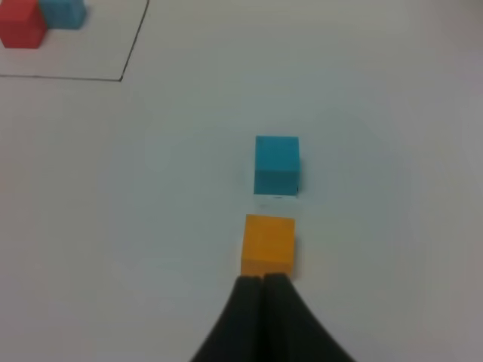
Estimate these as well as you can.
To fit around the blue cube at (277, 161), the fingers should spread 4.0 centimetres.
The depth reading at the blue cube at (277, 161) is 41.0 centimetres.
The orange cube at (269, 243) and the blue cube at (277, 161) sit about 8.2 centimetres from each other.
